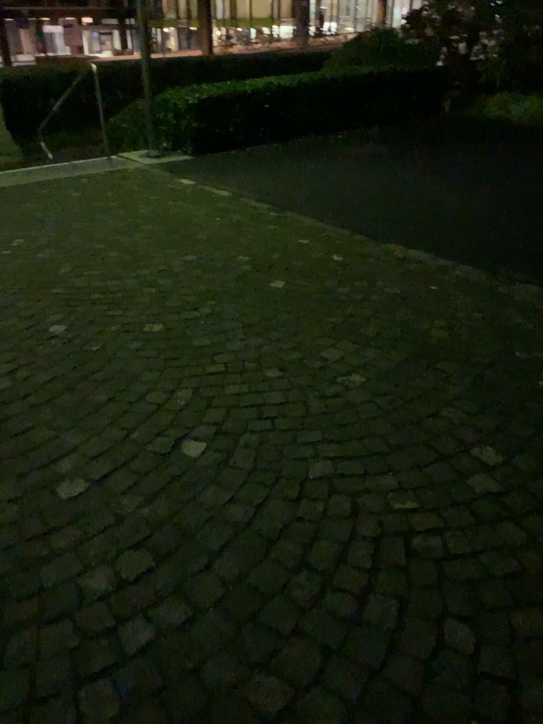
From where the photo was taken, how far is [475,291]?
3.31 metres

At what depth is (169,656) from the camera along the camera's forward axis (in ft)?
4.65

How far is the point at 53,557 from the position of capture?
1681mm

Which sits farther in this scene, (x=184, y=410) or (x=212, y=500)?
(x=184, y=410)

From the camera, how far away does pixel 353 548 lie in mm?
1692

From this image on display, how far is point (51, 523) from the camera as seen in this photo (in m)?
1.80

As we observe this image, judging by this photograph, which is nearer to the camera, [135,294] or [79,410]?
[79,410]

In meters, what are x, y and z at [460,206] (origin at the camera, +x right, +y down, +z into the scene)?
(1.49, -1.16, 4.72)

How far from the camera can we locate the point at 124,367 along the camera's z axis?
2.62 m

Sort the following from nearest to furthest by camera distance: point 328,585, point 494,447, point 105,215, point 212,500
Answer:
point 328,585 → point 212,500 → point 494,447 → point 105,215

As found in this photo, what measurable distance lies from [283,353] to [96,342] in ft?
2.91

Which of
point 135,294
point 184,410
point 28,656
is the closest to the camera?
point 28,656

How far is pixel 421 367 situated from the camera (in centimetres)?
257

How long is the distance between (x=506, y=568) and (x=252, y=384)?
3.93ft

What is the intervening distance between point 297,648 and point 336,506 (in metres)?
0.49

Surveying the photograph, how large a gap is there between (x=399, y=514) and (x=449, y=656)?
1.51 feet

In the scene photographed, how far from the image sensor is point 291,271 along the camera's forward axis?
3.58 meters

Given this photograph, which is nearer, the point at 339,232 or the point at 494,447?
the point at 494,447

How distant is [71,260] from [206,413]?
2.04 m

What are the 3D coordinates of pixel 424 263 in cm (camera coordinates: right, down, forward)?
(94, -56, 369)

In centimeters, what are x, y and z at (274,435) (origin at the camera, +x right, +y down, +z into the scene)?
(1, 29, 216)

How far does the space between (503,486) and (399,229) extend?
272cm

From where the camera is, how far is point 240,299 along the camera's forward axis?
10.6 ft
